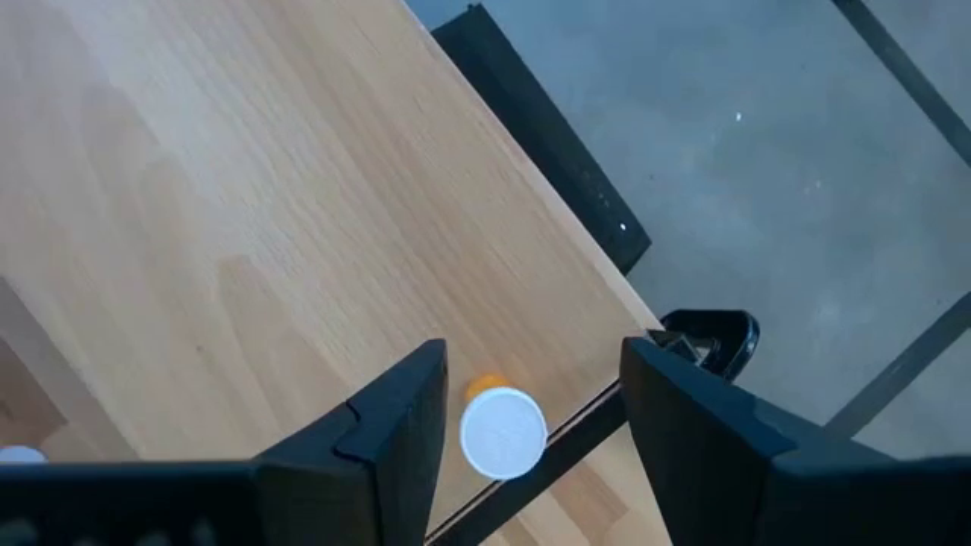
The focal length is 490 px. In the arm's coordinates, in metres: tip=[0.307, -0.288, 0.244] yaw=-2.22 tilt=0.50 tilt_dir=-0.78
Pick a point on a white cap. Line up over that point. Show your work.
White cap: at (504, 423)
Going straight down, the gripper lands at: (505, 349)
Offset right in the image ≈ -0.005 m
Offset up in the image ≈ -0.021 m
Image right, in the arm's axes = (cos(yaw), sin(yaw)) = (cos(-2.22), sin(-2.22)) = (-0.605, -0.797)
Image up, in the arm's axes = (-sin(yaw), cos(yaw)) = (0.797, -0.605)
Move = offset right × image right + offset up × image up = -0.005 × (-0.605, -0.797) + (-0.021) × (0.797, -0.605) = (-0.014, 0.017) m
Goal = tip + move = (0.307, -0.288) + (-0.014, 0.017) = (0.293, -0.271) m
Length of the move = √((-0.014)² + 0.017²) = 0.022 m
Lined up before the move (within 0.02 m)? 0.022 ≥ 0.02, so no
